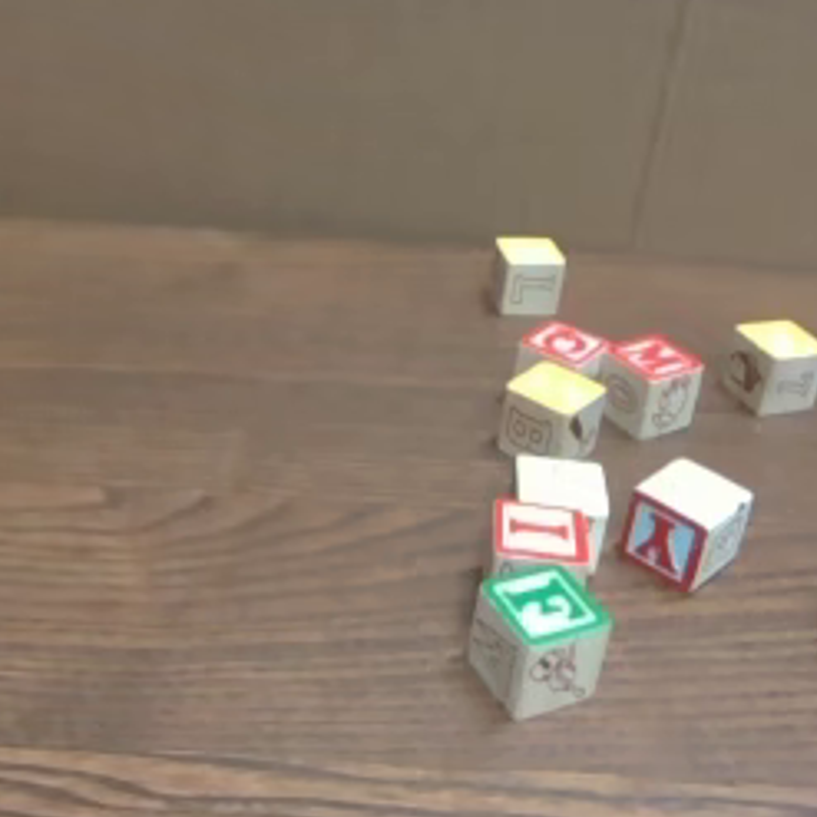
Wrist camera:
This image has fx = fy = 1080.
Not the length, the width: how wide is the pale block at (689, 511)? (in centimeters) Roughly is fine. Width-wise, the pale block at (689, 511) comes in at 4 centimeters.
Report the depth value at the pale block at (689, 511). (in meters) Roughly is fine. The depth of the pale block at (689, 511) is 0.36 meters.
